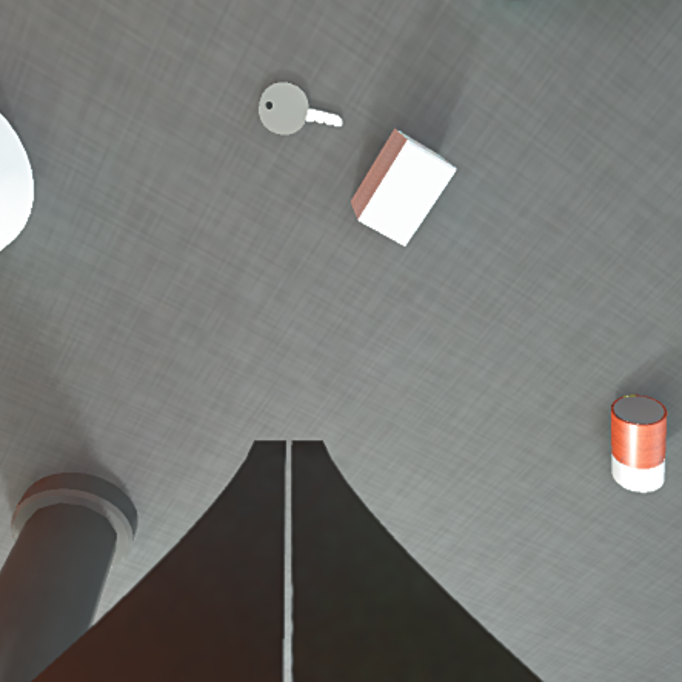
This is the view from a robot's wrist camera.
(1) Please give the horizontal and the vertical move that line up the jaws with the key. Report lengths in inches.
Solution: 0.0 inches right, then 0.9 inches up
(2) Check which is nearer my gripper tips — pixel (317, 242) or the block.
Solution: The block
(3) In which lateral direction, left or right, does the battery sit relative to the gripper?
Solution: Right
